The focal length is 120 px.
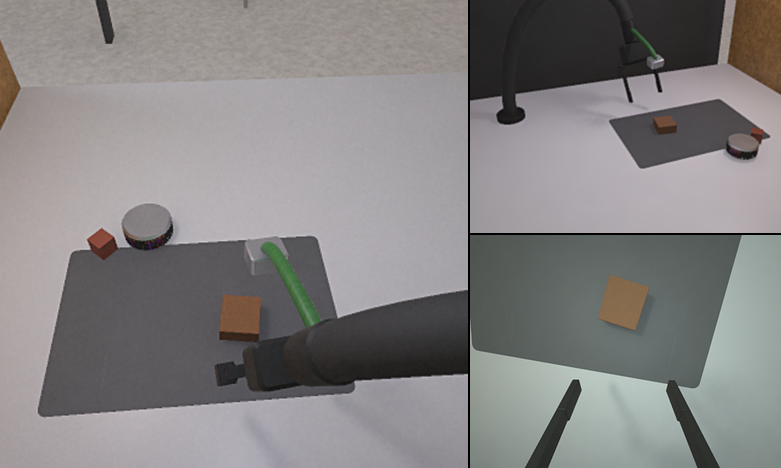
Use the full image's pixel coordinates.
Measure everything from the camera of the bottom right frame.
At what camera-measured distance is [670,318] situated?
0.606ft

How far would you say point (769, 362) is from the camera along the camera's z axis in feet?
0.607

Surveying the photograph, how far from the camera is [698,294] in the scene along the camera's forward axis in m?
0.176

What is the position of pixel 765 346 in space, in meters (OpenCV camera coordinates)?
(0.220, -0.007, 0.182)

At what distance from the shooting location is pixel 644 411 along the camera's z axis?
0.215 meters

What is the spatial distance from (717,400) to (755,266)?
0.213 meters

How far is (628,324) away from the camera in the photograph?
0.538 ft

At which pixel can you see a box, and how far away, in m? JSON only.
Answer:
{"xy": [623, 302], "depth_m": 0.160}

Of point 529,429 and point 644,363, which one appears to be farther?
point 529,429

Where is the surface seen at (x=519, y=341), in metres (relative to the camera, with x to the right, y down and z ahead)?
(-0.192, -0.018, 0.210)

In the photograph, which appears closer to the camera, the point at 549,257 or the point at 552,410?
the point at 549,257

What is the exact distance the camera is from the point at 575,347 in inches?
8.05

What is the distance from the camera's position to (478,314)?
0.208 meters

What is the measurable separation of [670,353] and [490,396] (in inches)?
14.29

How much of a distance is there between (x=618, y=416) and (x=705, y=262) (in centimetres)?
29.1

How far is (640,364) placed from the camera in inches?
7.89

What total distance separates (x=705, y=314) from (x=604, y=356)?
17.6 cm

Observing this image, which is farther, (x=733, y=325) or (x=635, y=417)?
(x=635, y=417)
